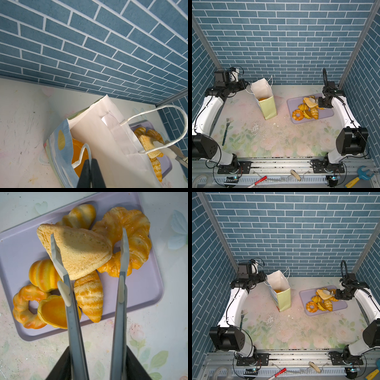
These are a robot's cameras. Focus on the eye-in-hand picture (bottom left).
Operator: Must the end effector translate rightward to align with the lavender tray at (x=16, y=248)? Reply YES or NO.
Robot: NO
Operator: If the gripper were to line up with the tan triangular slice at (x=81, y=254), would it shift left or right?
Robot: left
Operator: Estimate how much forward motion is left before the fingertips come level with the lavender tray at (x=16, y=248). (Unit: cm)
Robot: 23.2
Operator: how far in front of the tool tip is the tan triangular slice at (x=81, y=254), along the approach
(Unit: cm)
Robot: 14.7
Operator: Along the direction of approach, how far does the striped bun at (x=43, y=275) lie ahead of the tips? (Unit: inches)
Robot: 5.8
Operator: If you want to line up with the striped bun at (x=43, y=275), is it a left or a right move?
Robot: left
